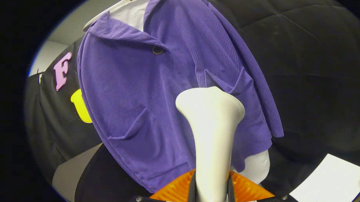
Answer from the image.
From where the picture was taken, pixel (209, 20) is about 0.16 metres away.
The camera sees pixel (192, 78) at a depth of 0.19 metres.
For the purple corduroy jacket located at (175, 87) versus pixel (171, 192), closer to the camera is pixel (171, 192).
Of pixel (168, 63) and pixel (267, 65), the lower depth value goes to pixel (168, 63).
In this image, the depth of pixel (222, 54) is roughly 0.17 metres.
